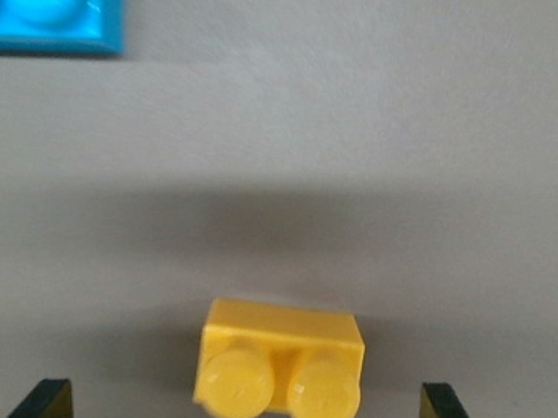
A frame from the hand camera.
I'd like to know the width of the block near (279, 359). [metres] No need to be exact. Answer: 0.04 m
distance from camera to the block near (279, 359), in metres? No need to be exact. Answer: 0.23 m
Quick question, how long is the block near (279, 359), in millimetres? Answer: 62 mm
